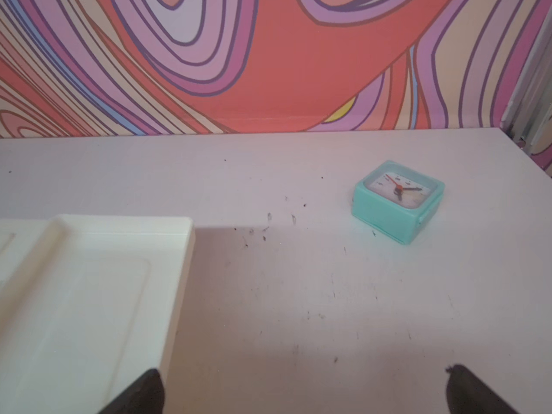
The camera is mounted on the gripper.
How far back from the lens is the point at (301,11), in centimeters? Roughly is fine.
Around 36 centimeters.
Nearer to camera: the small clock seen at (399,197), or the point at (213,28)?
The small clock seen at (399,197) sits closer.
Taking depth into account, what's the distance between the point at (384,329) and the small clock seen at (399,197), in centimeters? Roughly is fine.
They're about 11 centimeters apart.
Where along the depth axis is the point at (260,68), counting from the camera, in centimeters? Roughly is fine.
It's about 40 centimeters away.
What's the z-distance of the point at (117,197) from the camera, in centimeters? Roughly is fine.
32 centimeters, roughly.
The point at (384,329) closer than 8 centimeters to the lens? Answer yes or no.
No.
